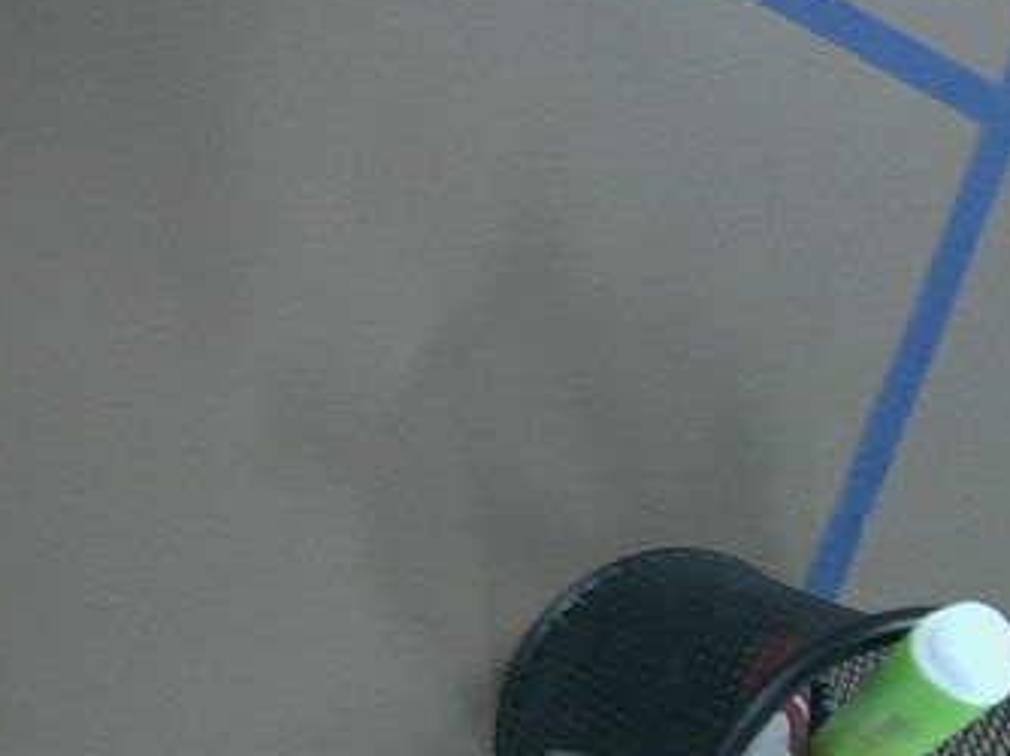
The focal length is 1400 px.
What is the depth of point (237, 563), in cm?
29.1
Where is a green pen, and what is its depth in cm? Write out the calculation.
Position in the image: (948, 669)
Endpoints: (881, 669), (947, 735)
Apparent size = sqrt((947 - 881)^2 + (735 - 669)^2) = 93 px
Physical size: about 1.6 cm
Depth = focal length * physical size / apparent size = 1400 * 1.6 / 93 = 24.1 cm
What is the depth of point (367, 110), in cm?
29.1
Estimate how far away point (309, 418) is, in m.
0.293
